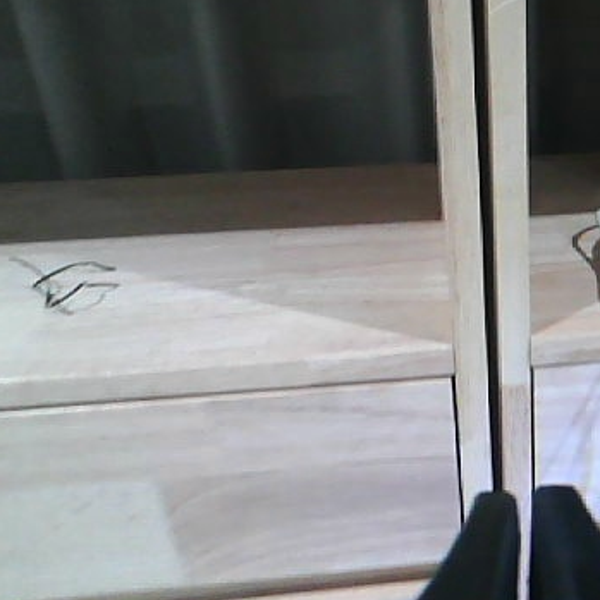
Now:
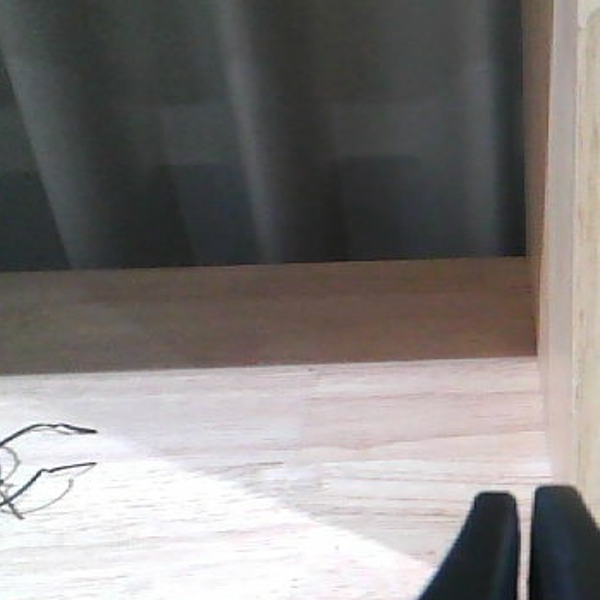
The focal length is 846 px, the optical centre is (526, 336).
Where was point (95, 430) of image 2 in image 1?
[114, 267]
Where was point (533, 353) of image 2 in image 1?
[439, 218]
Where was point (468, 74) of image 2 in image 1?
[386, 23]
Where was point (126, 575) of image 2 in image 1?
[153, 337]
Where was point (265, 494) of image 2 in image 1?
[245, 297]
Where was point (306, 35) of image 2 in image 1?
out of view
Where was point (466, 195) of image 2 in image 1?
[389, 123]
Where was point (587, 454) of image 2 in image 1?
[453, 219]
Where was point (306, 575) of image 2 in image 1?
[278, 332]
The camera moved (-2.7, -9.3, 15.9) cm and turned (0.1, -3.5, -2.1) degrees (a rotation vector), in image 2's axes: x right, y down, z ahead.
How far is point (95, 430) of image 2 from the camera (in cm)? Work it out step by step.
Match in image 1: (114, 267)
Lens distortion: small
Without the rotation = (114, 267) rotated by (-0.1, 3.5, 2.1) degrees = (179, 257)
Shift in y = 257 - 430 = -173 px
Pixels from centre = 257 - 336 = -79 px
Depth = (focal length * move down - pixels from centre * move ahead) / shift = (846 * (-9.3) - (-79) * 15.9) / (-173) = (-7867.8 - (-1256.1)) / (-173) = -6611.7 / (-173) = 38.2 cm
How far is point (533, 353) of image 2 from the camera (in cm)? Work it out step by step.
Match in image 1: (439, 218)
Lens distortion: small
Without the rotation = (439, 218) rotated by (-0.1, 3.5, 2.1) degrees = (495, 218)
Shift in y = 218 - 353 = -135 px
Pixels from centre = 218 - 336 = -118 px
Depth = (focal length * move down - pixels from centre * move ahead) / shift = (846 * (-9.3) - (-118) * 15.9) / (-135) = (-7867.8 - (-1876.2)) / (-135) = -5991.6 / (-135) = 44.4 cm
